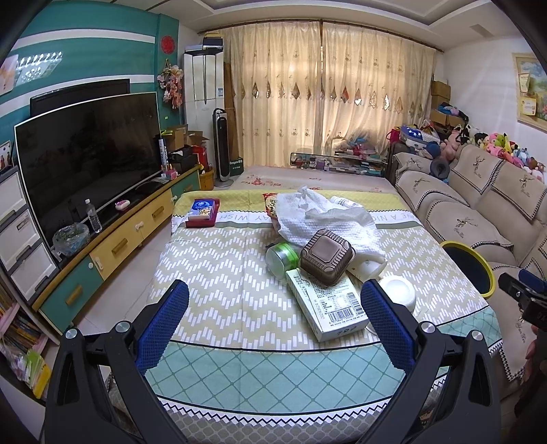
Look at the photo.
**Which one is more distant from the lens: the spot at pixel column 271, row 157 or the spot at pixel column 386, row 198?**
The spot at pixel column 271, row 157 lies farther out.

**Depth estimate for the spot at pixel column 214, row 131, please. Measure in m.**
I'd estimate 2.3 m.

**Is the separation between the spot at pixel column 259, row 384 and the camera under 0.3 m? (Y/N)**
Y

**Nearer to camera: the spot at pixel column 172, row 123, or the spot at pixel column 308, row 157?**
The spot at pixel column 172, row 123 is closest.

**Camera distance of the spot at pixel column 310, row 92, in m?**
It's 2.4 m away.

**Judging from the image, how far is the spot at pixel column 214, row 131 from the spot at pixel column 271, row 157, in m?**
They're about 1.0 m apart.

**how far away is the spot at pixel column 308, row 157 from the spot at pixel column 386, row 198
Measure in m.**
2.3 m or so.

